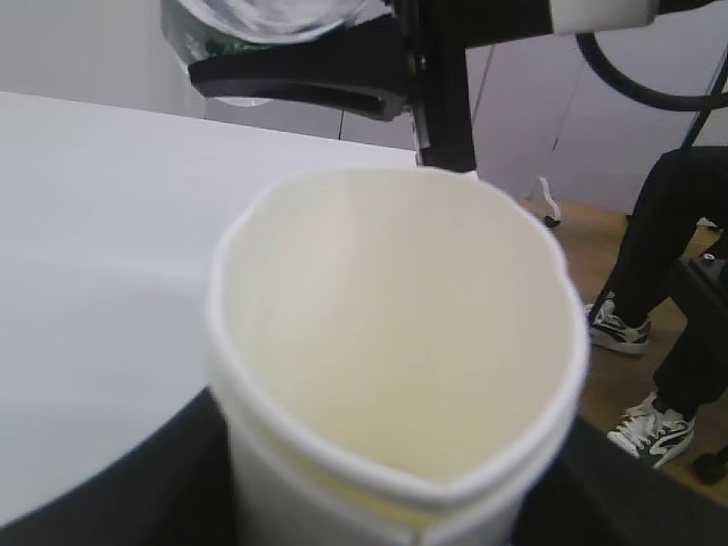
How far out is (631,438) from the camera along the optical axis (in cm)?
108.6

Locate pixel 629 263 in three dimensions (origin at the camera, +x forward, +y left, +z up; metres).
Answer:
(1.331, -0.627, -0.021)

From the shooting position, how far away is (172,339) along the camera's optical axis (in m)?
0.288

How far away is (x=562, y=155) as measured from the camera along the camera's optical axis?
2.028 meters

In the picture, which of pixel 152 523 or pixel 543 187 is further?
pixel 543 187

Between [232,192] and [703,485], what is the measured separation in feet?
3.676

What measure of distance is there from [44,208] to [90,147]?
10.0cm

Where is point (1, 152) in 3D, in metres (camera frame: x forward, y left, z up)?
(0.422, 0.271, 0.076)

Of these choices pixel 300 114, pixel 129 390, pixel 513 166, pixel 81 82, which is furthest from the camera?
pixel 513 166

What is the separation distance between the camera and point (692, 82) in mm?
1862

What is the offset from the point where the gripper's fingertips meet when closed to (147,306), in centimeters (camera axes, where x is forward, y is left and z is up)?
(18.5, 12.0, 0.3)

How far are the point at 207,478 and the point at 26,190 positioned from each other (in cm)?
37.3

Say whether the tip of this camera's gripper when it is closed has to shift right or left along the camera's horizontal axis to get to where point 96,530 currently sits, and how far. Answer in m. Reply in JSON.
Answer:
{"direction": "left", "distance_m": 0.032}

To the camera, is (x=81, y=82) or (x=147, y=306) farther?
(x=81, y=82)

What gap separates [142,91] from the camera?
1.195m

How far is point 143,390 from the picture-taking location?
258 mm

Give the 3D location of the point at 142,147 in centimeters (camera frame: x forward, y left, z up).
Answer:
(46.7, 18.3, 8.9)

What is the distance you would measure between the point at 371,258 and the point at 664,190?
1.251 meters

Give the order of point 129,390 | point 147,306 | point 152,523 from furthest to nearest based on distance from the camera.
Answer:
point 147,306
point 129,390
point 152,523

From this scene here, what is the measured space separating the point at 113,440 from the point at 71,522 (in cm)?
18.9

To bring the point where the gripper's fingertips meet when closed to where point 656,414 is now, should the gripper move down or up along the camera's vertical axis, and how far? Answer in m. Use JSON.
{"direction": "down", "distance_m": 0.281}

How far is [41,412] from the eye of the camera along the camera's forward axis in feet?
0.788

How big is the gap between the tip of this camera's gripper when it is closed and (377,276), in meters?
0.027

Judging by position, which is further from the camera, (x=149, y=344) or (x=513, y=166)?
(x=513, y=166)

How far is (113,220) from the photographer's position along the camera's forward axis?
0.371m

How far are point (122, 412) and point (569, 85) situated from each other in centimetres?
192.5

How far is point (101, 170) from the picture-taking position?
42.5 centimetres
